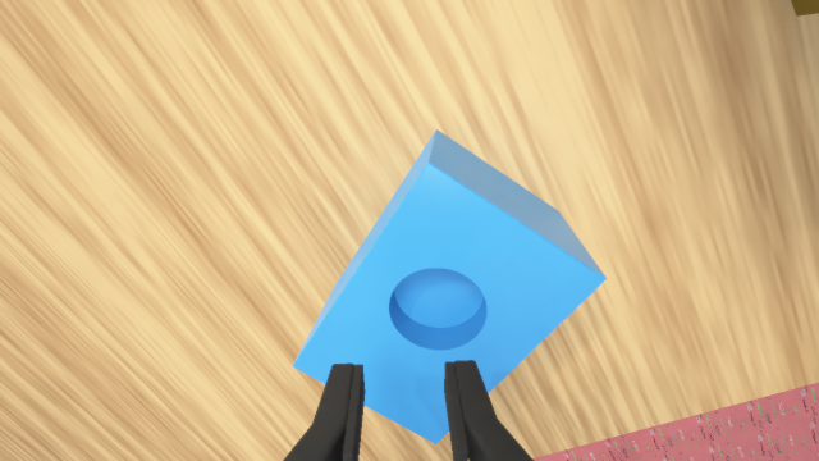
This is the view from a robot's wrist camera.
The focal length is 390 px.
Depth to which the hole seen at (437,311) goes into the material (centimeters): 1.4
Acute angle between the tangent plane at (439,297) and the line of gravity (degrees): 90
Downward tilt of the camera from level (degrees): 66
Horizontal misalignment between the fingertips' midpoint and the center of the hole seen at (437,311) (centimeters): 0.9
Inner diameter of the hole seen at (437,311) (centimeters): 3.8
